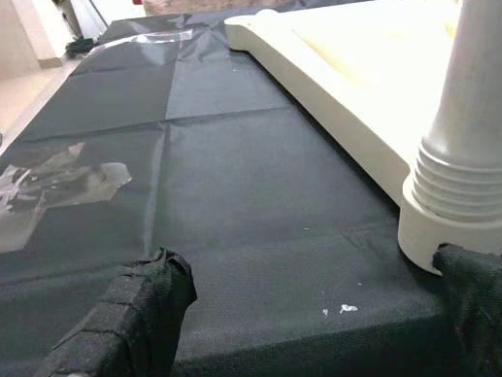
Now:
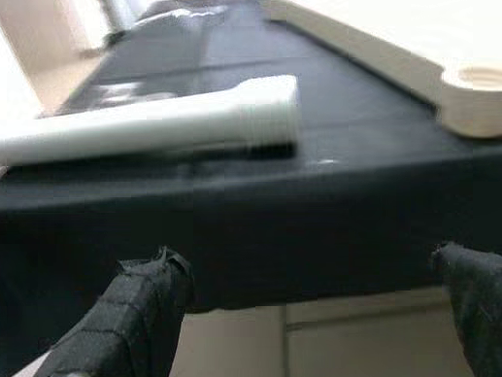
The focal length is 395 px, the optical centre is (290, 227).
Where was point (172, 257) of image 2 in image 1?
on the gripper
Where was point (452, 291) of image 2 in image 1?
on the gripper
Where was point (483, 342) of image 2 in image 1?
on the gripper
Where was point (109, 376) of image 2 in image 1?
on the gripper
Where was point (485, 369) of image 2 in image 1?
on the gripper
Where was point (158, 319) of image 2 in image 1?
on the gripper
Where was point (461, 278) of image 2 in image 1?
on the gripper
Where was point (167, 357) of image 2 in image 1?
on the gripper
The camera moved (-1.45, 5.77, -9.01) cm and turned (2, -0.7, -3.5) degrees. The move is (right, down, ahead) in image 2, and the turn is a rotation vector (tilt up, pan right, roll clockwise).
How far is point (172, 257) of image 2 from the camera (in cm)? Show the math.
Same point in image 1: it moves with the camera, so can't triangulate
Depth by eye ≈ 9.4 cm
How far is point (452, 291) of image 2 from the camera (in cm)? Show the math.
Same point in image 1: it moves with the camera, so can't triangulate
Depth by eye ≈ 9.7 cm
